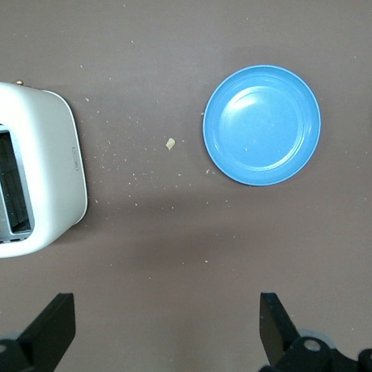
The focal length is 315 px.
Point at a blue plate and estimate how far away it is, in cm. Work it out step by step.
Pixel: (262, 125)
Edges: (218, 168), (305, 81)
Span in the image = sqrt((305 - 218)^2 + (168 - 81)^2) = 123 px
Physical span: about 20.1 cm
Distance = focal length * physical span / span in the image = 315 * 20.1 / 123 = 51.5 cm
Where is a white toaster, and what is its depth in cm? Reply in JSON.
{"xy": [48, 162], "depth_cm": 40.3}
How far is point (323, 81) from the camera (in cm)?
53.6
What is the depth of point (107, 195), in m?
0.56
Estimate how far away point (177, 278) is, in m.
0.59
